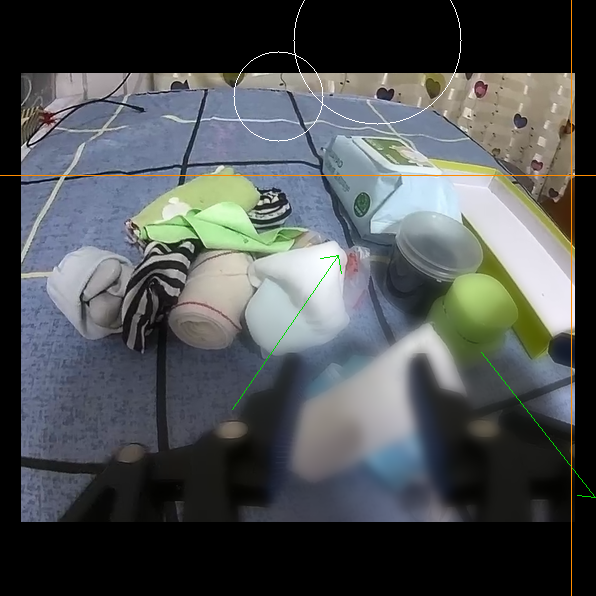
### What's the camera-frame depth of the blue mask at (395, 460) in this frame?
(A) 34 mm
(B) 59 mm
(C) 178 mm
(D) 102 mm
(C)

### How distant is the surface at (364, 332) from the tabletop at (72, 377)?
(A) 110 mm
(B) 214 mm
(B)

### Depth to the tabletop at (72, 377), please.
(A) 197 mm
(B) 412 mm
(A)

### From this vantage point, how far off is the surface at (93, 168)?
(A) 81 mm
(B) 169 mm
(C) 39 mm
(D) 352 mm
(D)

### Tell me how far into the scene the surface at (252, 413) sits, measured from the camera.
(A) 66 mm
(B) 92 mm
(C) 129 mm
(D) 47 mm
(B)

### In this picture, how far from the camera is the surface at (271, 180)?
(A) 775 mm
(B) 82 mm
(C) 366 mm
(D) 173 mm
(C)

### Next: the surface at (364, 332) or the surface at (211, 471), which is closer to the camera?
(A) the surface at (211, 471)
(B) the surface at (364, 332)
(A)

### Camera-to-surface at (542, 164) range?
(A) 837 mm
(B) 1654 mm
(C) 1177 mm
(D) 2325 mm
(A)

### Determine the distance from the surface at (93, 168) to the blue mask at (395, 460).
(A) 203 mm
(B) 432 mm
(B)

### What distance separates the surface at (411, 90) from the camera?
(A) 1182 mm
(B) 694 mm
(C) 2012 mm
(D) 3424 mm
(B)

